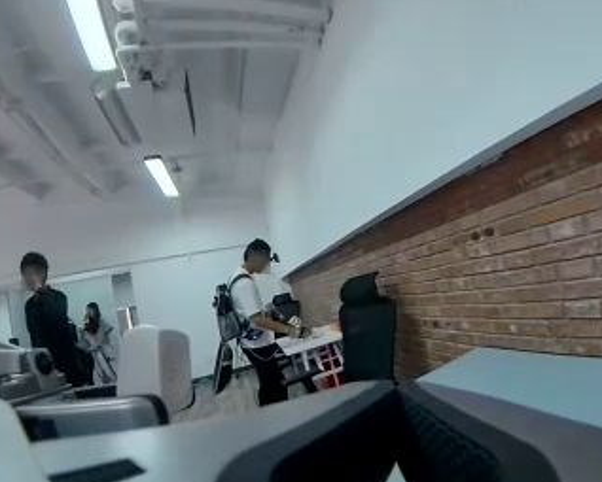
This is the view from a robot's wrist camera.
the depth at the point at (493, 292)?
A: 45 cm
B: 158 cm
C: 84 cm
C: 84 cm
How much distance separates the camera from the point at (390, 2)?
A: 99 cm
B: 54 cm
A: 99 cm
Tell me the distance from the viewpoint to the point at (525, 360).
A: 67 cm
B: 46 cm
A: 67 cm
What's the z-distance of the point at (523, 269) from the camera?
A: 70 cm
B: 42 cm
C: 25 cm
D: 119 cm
A: 70 cm
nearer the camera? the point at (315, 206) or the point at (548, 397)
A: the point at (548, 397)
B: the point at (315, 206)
A: the point at (548, 397)
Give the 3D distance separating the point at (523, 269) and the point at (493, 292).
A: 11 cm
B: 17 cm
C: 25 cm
B: 17 cm
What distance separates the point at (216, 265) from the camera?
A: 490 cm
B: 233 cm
A: 490 cm
